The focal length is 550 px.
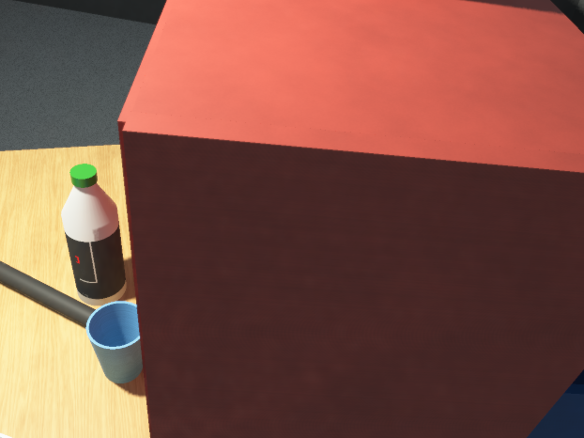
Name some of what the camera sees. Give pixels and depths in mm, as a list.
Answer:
- cup [116, 333]: 689 mm
- bottle [93, 239]: 679 mm

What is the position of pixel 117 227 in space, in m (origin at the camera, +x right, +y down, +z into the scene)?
(-0.224, 0.011, 0.706)

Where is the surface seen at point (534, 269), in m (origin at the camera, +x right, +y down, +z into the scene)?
(0.120, 0.025, 0.274)

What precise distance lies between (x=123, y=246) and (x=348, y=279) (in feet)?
2.110

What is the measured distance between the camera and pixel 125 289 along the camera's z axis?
2.583ft

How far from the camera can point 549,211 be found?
0.816ft

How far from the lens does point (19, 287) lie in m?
0.747

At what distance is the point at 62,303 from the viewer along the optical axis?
0.730m

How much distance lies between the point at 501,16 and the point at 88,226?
20.04 inches

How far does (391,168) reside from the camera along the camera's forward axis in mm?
231

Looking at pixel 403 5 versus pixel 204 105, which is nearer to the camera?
pixel 204 105

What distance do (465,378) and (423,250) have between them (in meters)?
0.120

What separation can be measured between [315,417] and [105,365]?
36.9 cm

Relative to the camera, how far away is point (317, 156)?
0.226 meters

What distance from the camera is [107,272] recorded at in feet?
2.383

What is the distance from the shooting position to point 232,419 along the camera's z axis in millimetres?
368

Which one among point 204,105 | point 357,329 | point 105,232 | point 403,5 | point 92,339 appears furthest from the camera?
point 105,232
